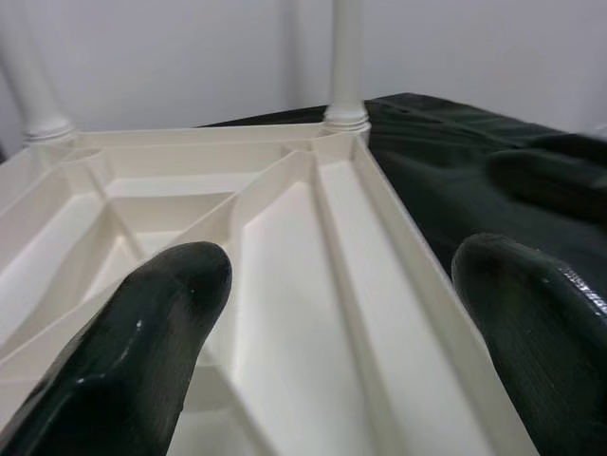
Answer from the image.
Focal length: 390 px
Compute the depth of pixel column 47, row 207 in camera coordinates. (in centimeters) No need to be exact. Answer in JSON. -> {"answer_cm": 28}
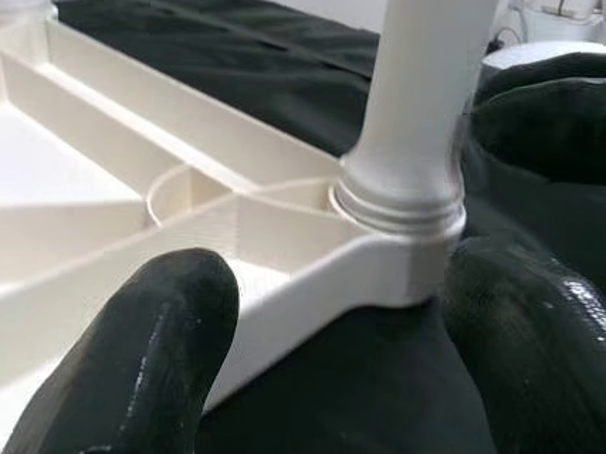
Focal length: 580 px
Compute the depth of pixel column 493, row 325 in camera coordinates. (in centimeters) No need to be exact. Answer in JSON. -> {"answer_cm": 8}
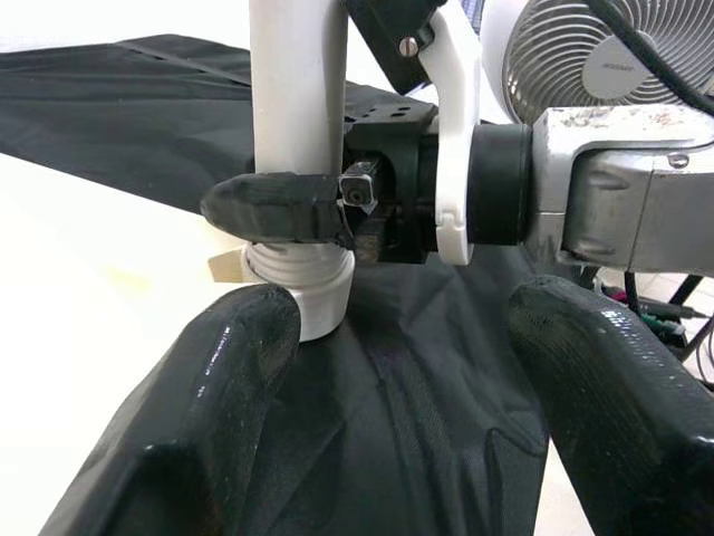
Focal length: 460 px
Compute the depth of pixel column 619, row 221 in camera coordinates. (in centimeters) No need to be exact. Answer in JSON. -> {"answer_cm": 13}
